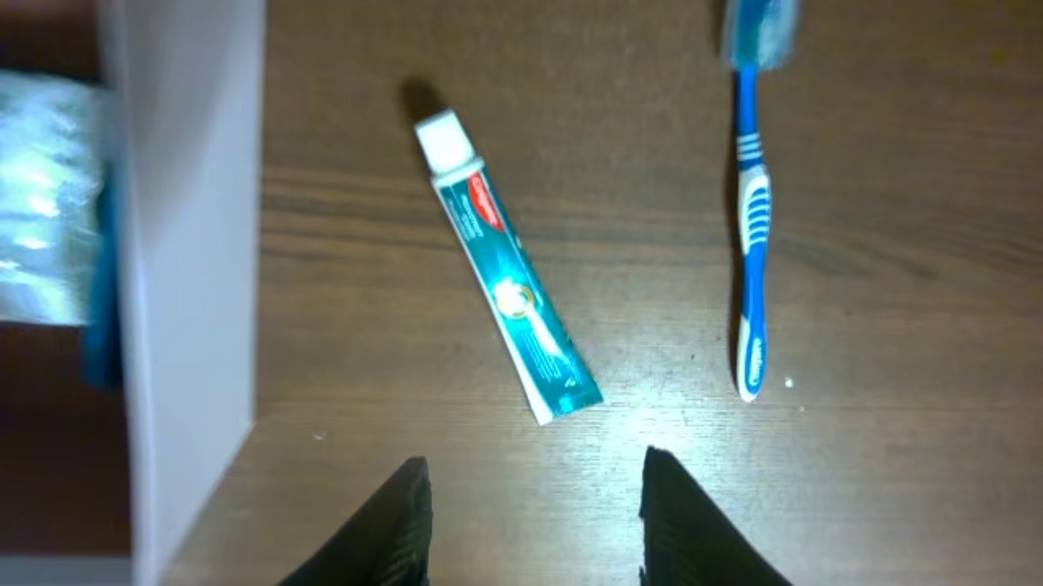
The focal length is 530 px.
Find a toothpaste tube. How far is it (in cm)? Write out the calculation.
Position in the image: (559, 383)
Edge pixels: (425, 120), (571, 411)
Apparent size = √((571 - 425)² + (411 - 120)²) = 326 px
Physical size ≈ 13.9 cm
Depth = focal length × physical size / apparent size = 530 × 13.9 / 326 = 22.6 cm
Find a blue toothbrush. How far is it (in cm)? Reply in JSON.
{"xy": [752, 23], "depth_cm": 20.7}
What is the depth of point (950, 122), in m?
0.236
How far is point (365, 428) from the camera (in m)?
0.250
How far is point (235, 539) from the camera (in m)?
0.261
